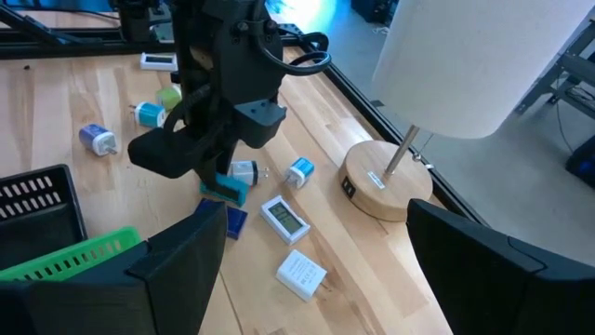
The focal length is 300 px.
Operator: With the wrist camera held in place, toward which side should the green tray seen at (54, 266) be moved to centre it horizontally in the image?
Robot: Right
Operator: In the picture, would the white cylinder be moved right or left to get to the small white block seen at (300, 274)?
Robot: Left
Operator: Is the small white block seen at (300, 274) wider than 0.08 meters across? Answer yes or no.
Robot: No
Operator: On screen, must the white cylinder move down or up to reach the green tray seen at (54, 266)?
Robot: Down
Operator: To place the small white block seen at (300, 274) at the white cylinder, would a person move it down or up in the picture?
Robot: Up
